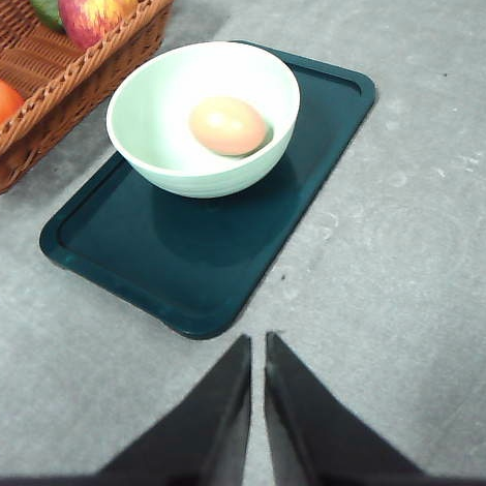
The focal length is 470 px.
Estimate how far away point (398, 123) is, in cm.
38.1
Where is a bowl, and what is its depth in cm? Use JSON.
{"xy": [150, 108], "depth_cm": 35.6}
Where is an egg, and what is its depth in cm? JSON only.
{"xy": [223, 123], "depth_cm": 34.1}
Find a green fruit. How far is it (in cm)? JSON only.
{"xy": [47, 5], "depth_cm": 43.5}
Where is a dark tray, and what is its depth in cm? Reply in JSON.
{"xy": [187, 259], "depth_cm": 32.3}
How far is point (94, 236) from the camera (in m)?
0.341
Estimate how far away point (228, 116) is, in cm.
34.5
